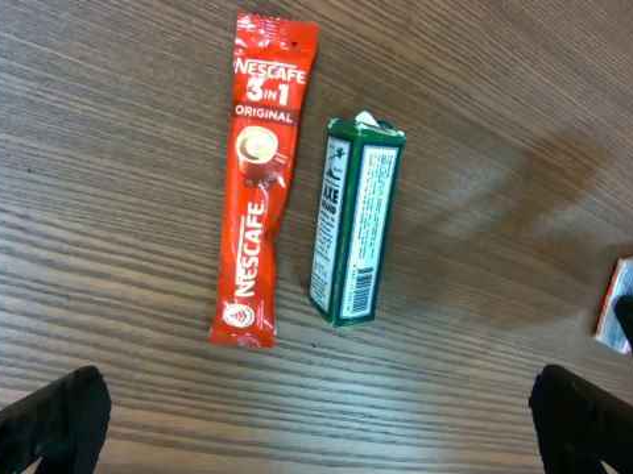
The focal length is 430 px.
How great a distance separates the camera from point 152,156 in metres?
0.187

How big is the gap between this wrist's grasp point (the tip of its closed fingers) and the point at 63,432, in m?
0.050

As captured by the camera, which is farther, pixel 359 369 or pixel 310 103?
pixel 359 369

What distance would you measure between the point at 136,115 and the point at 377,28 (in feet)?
0.384

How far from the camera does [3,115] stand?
0.540ft

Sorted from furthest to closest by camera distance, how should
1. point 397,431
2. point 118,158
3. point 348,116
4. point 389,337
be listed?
point 397,431
point 389,337
point 348,116
point 118,158

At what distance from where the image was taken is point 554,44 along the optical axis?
0.786 feet

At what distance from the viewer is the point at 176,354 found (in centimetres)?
22.4

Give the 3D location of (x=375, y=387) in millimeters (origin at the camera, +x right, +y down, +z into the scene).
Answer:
(39, 99, 280)

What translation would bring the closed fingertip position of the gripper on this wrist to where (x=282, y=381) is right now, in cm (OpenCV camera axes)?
(-2.1, 5.1, 15.8)

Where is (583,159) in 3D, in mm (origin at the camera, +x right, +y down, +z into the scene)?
(176, -51, 278)

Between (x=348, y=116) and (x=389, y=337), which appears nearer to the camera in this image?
(x=348, y=116)

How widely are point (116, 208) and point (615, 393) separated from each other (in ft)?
1.468

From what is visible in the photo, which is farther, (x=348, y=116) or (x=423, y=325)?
(x=423, y=325)

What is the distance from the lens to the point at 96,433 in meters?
0.092

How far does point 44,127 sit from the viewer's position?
0.171 meters

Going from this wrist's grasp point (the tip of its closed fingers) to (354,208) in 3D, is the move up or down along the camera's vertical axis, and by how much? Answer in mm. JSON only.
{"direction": "up", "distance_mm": 47}

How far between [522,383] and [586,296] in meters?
0.084

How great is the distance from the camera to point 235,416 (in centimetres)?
25.0

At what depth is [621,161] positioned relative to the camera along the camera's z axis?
29.0cm

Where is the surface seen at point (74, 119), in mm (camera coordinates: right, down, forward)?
(-97, -48, 173)

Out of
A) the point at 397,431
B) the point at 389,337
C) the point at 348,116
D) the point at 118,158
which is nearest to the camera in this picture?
the point at 118,158

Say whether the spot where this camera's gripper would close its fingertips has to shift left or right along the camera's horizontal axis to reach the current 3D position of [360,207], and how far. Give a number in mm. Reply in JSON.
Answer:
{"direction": "right", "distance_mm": 19}

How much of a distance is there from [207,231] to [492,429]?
0.285 metres

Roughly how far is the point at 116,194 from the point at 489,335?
0.256 m

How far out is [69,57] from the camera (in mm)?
165

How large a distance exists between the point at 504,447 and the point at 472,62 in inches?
12.17
